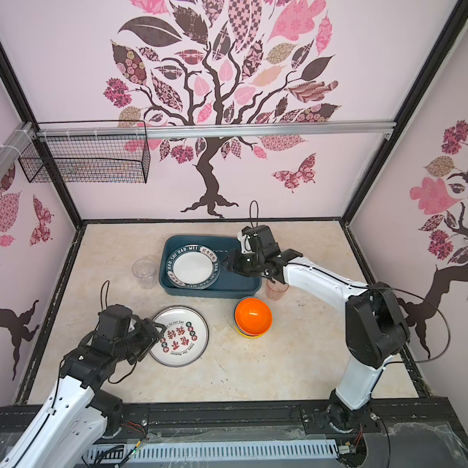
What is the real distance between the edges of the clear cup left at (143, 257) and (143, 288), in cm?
11.2
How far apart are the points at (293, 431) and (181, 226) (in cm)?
82.0
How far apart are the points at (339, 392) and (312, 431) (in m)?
0.17
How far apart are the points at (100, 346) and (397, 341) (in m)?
0.56
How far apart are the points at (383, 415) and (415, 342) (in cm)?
26.1
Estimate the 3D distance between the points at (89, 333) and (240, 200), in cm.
84.2
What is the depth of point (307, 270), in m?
0.61
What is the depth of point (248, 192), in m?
1.20
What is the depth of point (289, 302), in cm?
99.0
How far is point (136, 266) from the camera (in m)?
0.99
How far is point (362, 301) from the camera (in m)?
0.49
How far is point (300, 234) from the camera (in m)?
1.18
